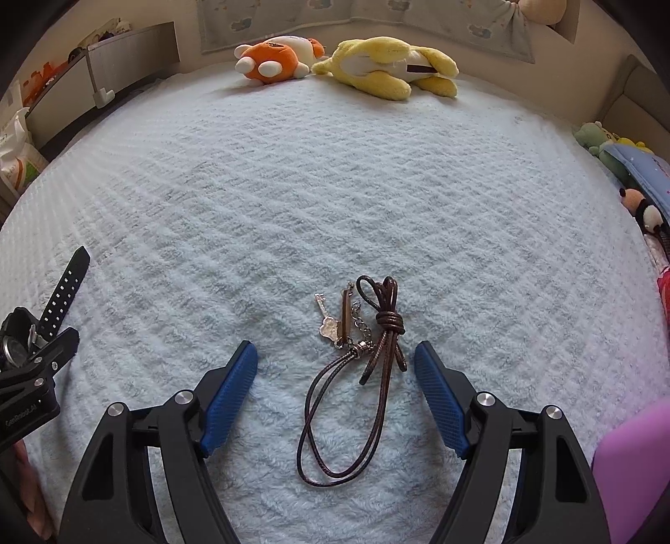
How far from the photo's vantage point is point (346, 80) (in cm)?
30.8

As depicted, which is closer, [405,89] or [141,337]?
[141,337]

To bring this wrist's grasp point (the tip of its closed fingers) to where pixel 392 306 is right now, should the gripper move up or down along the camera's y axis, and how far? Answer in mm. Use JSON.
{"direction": "up", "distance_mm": 27}

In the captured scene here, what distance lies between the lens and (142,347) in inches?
4.10

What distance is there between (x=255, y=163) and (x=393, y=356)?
0.178 metres

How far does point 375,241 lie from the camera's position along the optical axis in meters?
0.146

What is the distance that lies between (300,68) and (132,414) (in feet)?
1.706

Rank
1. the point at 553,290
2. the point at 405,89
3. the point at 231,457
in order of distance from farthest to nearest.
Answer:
the point at 405,89 → the point at 553,290 → the point at 231,457

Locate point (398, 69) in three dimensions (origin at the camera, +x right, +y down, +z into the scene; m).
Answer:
(0.098, -0.343, 0.290)

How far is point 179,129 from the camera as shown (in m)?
0.240

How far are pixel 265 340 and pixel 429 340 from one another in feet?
0.251

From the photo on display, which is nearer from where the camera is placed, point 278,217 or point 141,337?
point 141,337

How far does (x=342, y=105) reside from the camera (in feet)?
0.879

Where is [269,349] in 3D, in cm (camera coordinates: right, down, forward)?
(-3.0, 2.8, 11.0)

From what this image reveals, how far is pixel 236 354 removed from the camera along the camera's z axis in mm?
98

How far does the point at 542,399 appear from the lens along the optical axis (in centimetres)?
9.6

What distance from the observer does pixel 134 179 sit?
0.184m

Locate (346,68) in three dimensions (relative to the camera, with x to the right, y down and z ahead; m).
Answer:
(0.015, -0.336, 0.290)

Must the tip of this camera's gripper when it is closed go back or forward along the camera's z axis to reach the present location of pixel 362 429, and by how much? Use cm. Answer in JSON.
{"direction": "back", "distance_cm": 3.6}

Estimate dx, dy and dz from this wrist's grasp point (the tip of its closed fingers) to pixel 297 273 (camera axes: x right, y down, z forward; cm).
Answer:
(-2.1, -4.3, 0.3)

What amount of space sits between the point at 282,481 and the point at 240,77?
658 mm

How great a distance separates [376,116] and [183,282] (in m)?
0.269

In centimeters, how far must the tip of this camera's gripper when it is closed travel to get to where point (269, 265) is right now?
6.0

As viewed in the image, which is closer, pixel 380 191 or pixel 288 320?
pixel 288 320

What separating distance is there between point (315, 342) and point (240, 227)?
0.285 feet

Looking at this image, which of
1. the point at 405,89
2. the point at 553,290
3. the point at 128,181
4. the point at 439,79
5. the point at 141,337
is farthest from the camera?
the point at 439,79

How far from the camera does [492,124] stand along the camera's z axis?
30.1cm
